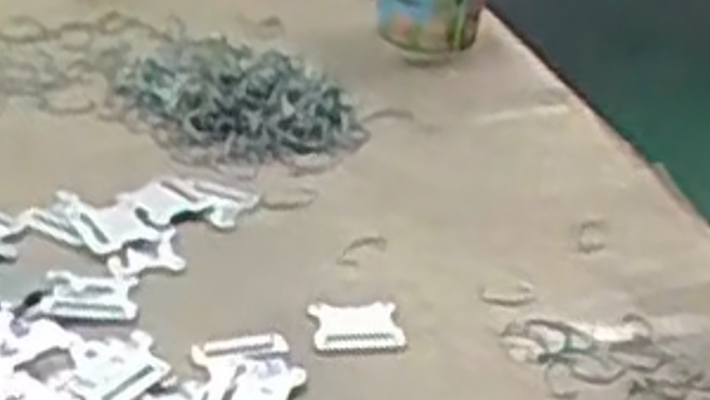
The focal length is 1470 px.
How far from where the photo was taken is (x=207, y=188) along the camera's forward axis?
954mm

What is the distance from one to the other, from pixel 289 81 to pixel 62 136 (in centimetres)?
16.0

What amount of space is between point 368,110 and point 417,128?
0.139 ft

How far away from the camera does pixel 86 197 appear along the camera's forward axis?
3.072ft

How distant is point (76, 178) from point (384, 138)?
21.8 centimetres

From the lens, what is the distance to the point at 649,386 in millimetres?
813

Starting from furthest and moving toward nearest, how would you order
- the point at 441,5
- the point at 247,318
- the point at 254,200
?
the point at 441,5
the point at 254,200
the point at 247,318

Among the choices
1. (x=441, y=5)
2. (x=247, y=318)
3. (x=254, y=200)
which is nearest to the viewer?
(x=247, y=318)

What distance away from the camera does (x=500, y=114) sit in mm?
1062

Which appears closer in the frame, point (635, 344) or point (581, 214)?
point (635, 344)

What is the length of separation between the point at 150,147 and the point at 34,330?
228mm

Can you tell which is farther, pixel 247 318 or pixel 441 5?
pixel 441 5

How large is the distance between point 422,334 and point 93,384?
18.5 centimetres

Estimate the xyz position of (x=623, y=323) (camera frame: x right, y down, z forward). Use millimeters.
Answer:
(160, 74, 873)

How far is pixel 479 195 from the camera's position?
953mm

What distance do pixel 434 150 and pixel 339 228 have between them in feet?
0.383

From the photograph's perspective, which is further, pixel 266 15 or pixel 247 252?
pixel 266 15

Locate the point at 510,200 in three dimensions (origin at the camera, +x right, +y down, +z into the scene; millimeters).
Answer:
(100, 0, 951)

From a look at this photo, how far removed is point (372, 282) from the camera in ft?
2.869

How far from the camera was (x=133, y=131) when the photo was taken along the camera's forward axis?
3.363ft

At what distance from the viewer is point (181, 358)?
31.57 inches

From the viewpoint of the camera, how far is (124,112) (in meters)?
1.048

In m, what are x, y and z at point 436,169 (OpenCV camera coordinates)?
(0.055, -0.021, 0.998)
